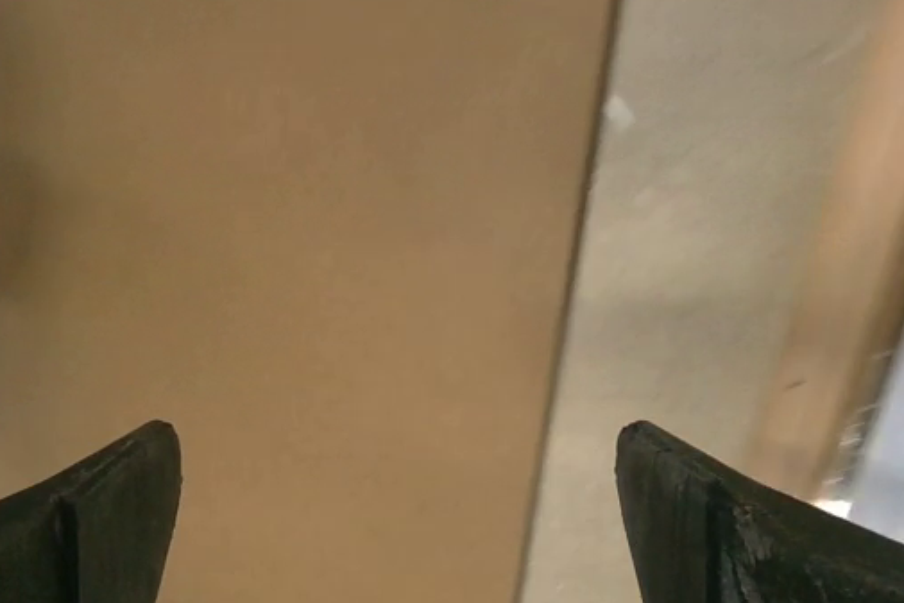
In the direction the gripper is pointing, how far off is the hardboard backing in mm? Roughly is fine.
=> 139 mm
how far left-right is the hardboard backing relative to the hand
Measure in mm. Roughly is fine.
=> 41 mm to the left
